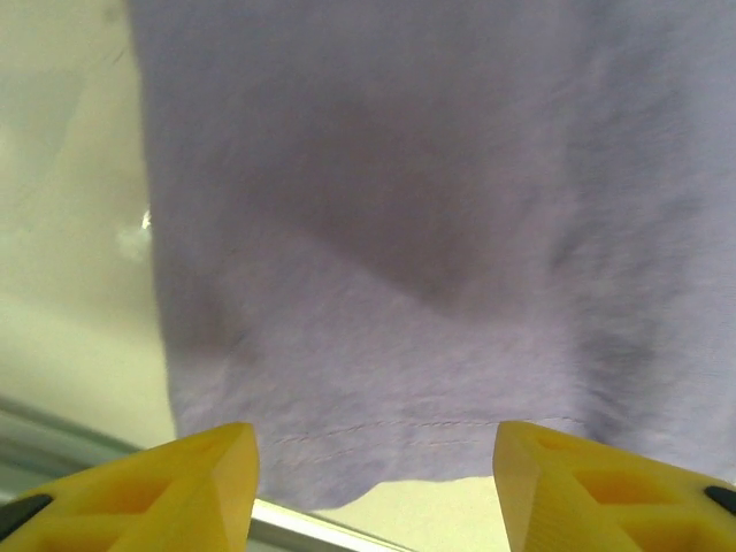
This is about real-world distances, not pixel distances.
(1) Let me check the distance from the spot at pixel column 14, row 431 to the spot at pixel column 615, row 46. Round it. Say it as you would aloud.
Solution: Seven inches.
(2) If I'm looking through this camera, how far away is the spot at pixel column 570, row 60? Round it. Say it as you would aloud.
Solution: Four inches.
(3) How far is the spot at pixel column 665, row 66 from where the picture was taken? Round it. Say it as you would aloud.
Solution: Four inches.
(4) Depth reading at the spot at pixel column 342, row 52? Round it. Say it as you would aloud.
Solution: Four inches.
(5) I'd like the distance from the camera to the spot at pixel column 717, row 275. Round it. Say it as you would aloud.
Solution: Five inches.
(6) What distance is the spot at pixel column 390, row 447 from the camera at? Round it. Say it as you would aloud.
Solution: Five inches.
